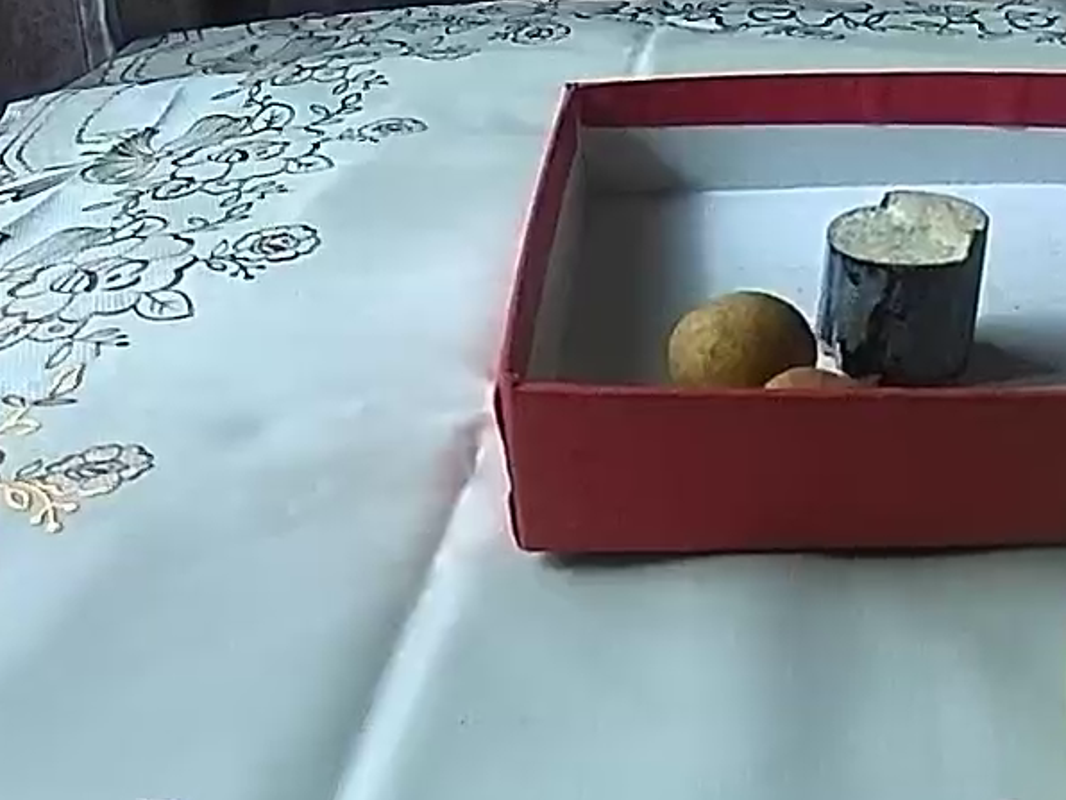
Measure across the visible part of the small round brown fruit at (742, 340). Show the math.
Physical size ≈ 2.8 cm
Endpoints: (669, 340), (814, 340)
Apparent size = 814 - 669 = 145 px
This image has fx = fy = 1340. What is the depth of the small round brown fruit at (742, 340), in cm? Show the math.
Depth = focal length × physical size / apparent size = 1340 × 2.8 / 145 = 25.9 cm
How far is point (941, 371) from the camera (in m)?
0.273
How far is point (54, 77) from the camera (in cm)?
68.9
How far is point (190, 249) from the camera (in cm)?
37.8
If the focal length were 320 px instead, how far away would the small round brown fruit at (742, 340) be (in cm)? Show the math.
Depth = focal length × physical size / apparent size = 320 × 2.8 / 145 = 6.2 cm
